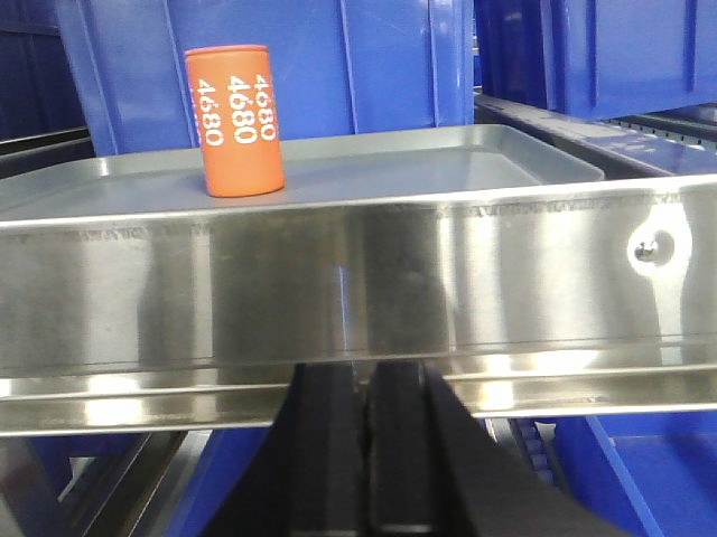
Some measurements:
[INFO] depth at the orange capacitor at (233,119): 311mm
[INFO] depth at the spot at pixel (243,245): 209mm
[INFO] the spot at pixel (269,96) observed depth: 323mm
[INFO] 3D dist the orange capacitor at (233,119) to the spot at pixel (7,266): 140mm
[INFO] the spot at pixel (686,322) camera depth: 208mm
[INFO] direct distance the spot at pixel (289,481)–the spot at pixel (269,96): 266mm
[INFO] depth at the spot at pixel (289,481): 94mm
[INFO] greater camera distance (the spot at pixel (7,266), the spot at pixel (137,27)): the spot at pixel (137,27)
